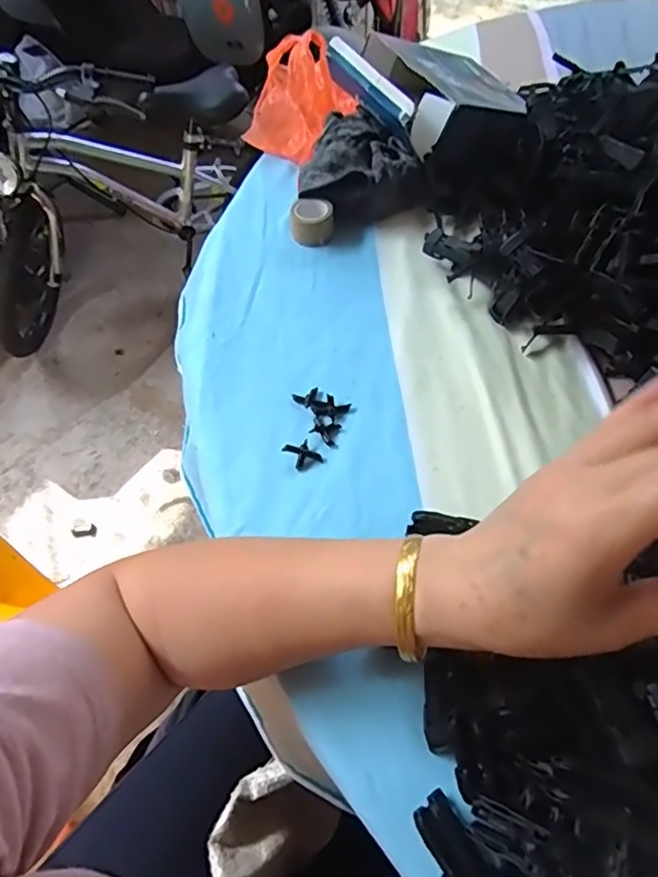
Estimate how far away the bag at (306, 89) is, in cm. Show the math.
Edges: (326, 51), (242, 138)
Real size ≈ 12.4 cm
Size in pixels = √((326 - 242)² + (138 - 51)²) = 121 px
Focal length ≈ 600 px
Depth = focal length × real size / size in pixels = 600 × 12.4 / 121 = 61.5 cm
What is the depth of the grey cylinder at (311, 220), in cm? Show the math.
Edges: (311, 198), (311, 247)
Real size ≈ 4.3 cm
Size in pixels = 247 - 198 = 49 px
Depth = focal length × real size / size in pixels = 600 × 4.3 / 49 = 52.7 cm
